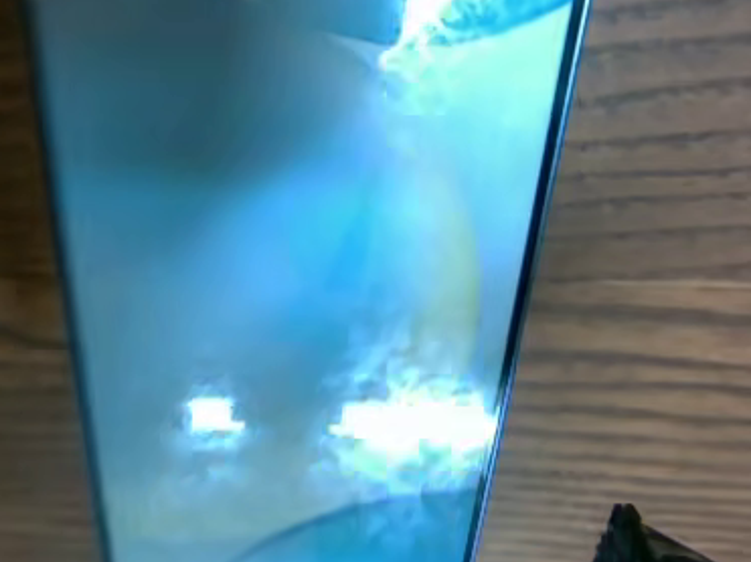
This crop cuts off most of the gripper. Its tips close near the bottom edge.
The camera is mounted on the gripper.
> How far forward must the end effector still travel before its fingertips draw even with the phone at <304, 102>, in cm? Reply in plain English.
Looking down the gripper's axis, the fingertips are behind the phone at <304, 102> by 2.3 cm.
